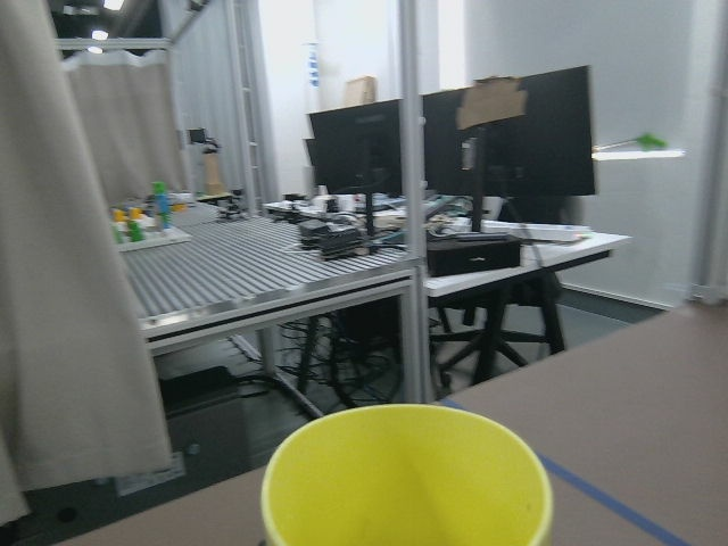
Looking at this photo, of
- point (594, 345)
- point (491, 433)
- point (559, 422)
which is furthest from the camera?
point (594, 345)

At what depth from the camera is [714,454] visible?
0.389m

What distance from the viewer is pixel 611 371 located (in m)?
0.532

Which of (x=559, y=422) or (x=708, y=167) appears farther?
(x=708, y=167)

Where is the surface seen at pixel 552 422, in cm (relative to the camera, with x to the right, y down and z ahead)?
(16.1, 12.6, 45.0)

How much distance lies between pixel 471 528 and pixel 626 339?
52.0 cm

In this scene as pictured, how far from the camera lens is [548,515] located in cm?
12.2

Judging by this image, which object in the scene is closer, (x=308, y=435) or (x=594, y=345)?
(x=308, y=435)

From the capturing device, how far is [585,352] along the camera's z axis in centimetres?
57.9

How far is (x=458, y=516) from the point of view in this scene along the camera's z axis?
0.524 feet

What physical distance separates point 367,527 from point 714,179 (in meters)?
0.698

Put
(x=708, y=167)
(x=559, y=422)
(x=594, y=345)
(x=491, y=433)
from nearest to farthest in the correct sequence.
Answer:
(x=491, y=433) < (x=559, y=422) < (x=594, y=345) < (x=708, y=167)

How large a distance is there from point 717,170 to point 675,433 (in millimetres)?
407

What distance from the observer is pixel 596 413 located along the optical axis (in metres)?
0.458

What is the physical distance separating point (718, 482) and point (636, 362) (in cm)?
19.8

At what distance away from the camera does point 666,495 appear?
35.3 cm

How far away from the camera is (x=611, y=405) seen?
0.468 meters

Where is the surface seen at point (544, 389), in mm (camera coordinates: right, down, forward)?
(174, 110, 508)

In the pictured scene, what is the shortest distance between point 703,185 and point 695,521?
19.79 inches

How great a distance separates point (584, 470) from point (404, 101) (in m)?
0.690

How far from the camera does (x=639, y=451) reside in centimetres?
40.1

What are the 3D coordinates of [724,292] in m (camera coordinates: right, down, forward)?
(0.478, 0.024, 0.698)

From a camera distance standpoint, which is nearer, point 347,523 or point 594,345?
point 347,523
